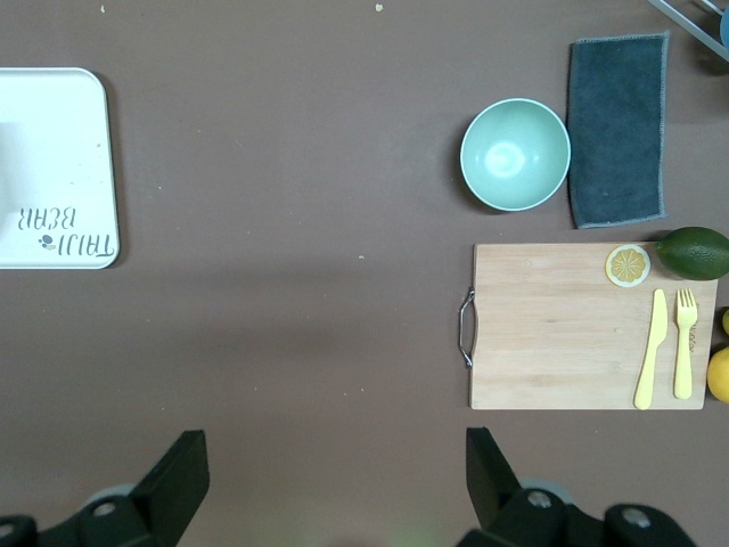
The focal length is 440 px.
- Does the gap between the lens and the cutting board at (581, 325) exceed 41 inches? Write 1 for yes and 0 for no.
= 0
- What is the depth value of the mint bowl at (515, 154)? Use inches.
= 22.4
- Let me check the distance from the cutting board at (581, 325) to pixel (650, 308). Use inches.
= 3.8
- Measure pixel (310, 380) to the mint bowl at (515, 154), straight line. Use inches.
= 16.5
- Please verify whether the lens is less than 12 inches from pixel (149, 58). Write 1 for yes and 0 for no.
= 0
- distance camera pixel (310, 380)
Use inches.
= 25.2
- What is the depth value of pixel (486, 162)? Use inches.
= 22.5
